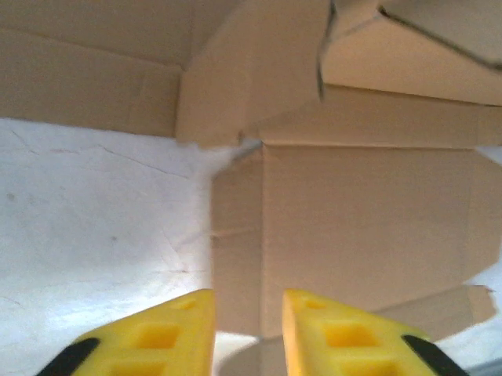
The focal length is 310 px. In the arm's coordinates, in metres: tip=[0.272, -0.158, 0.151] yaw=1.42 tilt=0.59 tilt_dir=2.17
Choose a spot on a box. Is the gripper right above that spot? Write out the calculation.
Box: pixel (365, 204)
Where the gripper would land: (163, 230)
Gap right in the image ≈ 0.179 m
Gap up in the image ≈ 0.009 m
Image right, in the arm's axes = (cos(yaw), sin(yaw)) = (cos(1.42), sin(1.42)) = (0.150, 0.989)
Image up, in the arm's axes = (-sin(yaw), cos(yaw)) = (-0.989, 0.150)
Move = gap right · image right + gap up · image up = 0.179 · (0.150, 0.989) + 0.009 · (-0.989, 0.150) = (0.018, 0.178) m
Goal = tip + move = (0.272, -0.158) + (0.018, 0.178) = (0.290, 0.020) m
Length of the move = √(0.018² + 0.178²) = 0.179 m
Lined up (within 0.02 m)? 0.179 ≥ 0.02, so no
